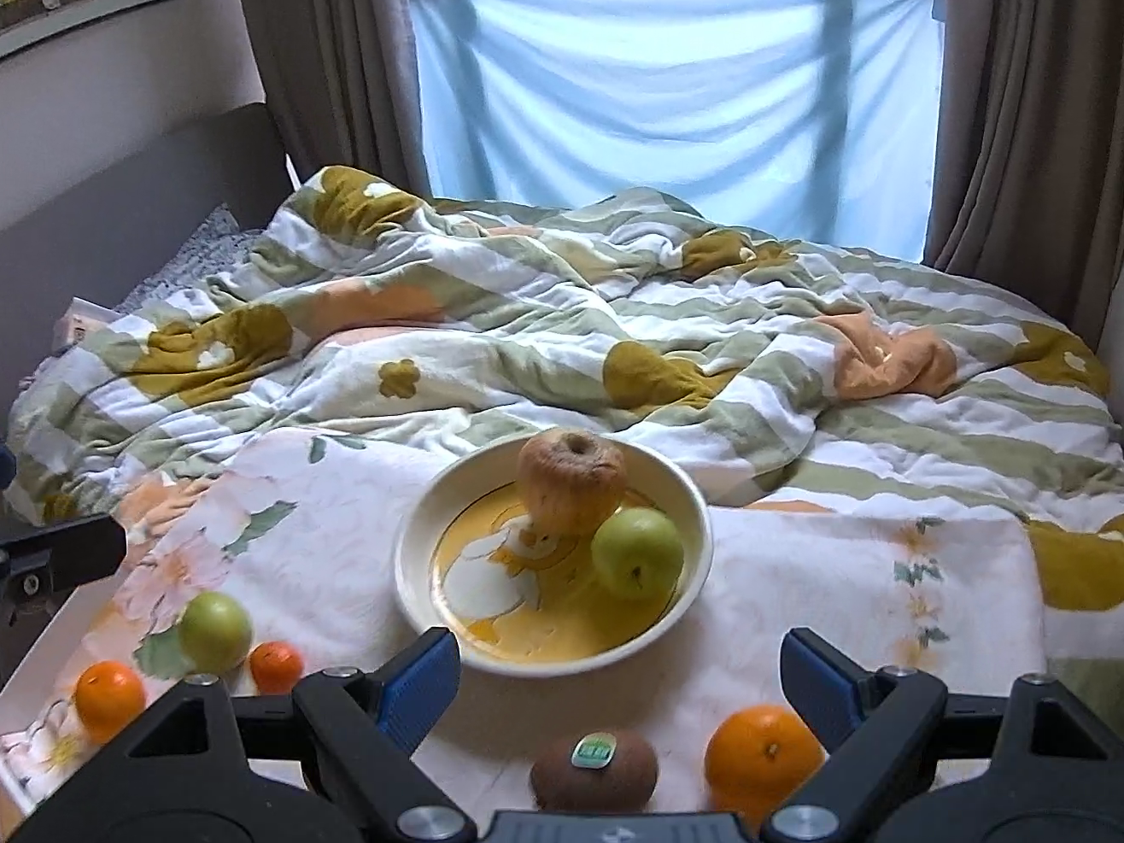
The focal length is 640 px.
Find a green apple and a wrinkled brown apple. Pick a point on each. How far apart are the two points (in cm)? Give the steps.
Green apple: at (637, 546), depth: about 35.0 cm
Wrinkled brown apple: at (570, 473), depth: about 37.4 cm
Gap across the image: about 5.6 cm
Depth gap = 37.4 - 35.0 = 2.4 cm
Total distance = sqrt(gap across the image^2 + depth gap^2) = sqrt(5.6^2 + 2.4^2) = 6.1 cm
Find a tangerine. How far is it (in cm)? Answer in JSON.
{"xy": [760, 754], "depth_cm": 26.2}
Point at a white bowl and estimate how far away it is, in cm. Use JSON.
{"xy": [485, 469], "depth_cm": 44.0}
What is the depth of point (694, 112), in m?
1.29
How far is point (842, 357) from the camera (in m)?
0.82
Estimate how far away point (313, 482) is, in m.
0.47
